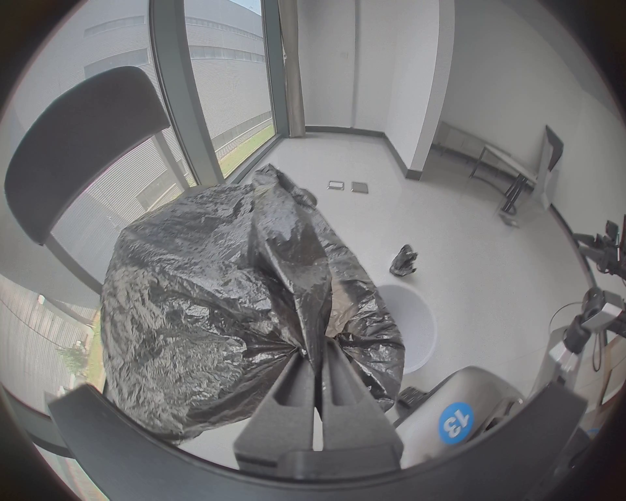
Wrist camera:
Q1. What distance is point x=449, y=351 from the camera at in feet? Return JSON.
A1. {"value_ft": 1.6}

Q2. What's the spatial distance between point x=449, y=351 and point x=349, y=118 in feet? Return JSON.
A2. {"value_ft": 8.5}

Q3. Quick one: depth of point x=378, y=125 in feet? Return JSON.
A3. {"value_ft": 6.1}

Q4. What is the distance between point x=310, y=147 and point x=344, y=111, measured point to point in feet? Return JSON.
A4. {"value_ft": 2.8}

